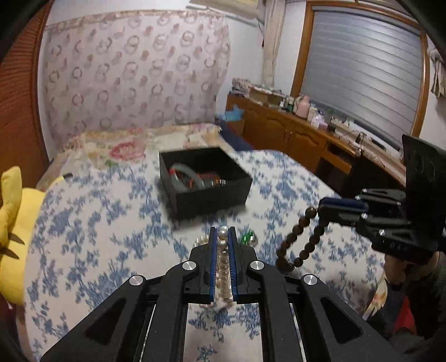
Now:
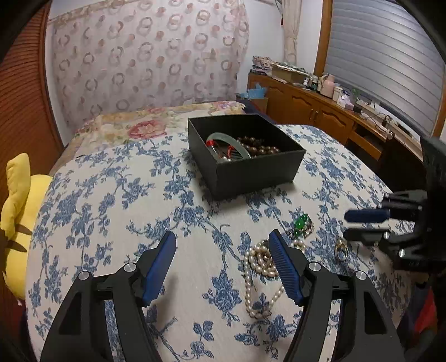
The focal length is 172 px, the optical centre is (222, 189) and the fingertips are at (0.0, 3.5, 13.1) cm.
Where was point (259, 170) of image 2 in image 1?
[213, 197]
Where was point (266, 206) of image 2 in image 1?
[218, 224]
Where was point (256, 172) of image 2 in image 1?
[210, 198]
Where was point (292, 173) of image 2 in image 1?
[243, 198]
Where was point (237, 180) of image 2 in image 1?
[194, 204]
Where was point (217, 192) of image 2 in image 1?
[178, 214]
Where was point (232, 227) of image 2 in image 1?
[189, 240]
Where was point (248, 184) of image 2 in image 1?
[205, 207]
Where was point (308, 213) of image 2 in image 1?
[255, 230]
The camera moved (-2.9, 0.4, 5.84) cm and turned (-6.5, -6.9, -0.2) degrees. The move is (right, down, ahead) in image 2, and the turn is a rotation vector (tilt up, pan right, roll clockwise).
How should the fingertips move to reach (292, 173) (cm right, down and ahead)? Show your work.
Match in image 1: (243, 198)
Lens distortion: too large to triangulate
Depth by eye ~ 23.0 cm
Right of the camera ~ 9.9 cm
Down from the camera ~ -2.3 cm
Offset = (right, down, depth) - fingertips = (9.9, -2.3, 23.0) - (0.0, 3.5, 13.1) = (9.9, -5.8, 9.9) cm
Between the fingers? no
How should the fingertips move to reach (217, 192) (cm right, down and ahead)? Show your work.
Match in image 1: (178, 214)
Lens distortion: too large to triangulate
Depth by eye ~ 19.5 cm
Right of the camera = (x - centre x) * depth / focal length = (217 - 222) * 19.5 / 172 = -0.6 cm
Down from the camera = (y - centre y) * depth / focal length = (192 - 189) * 19.5 / 172 = 0.3 cm
Offset = (right, down, depth) - fingertips = (-0.6, 0.3, 19.5) - (0.0, 3.5, 13.1) = (-0.6, -3.2, 6.4) cm
Between the fingers? no
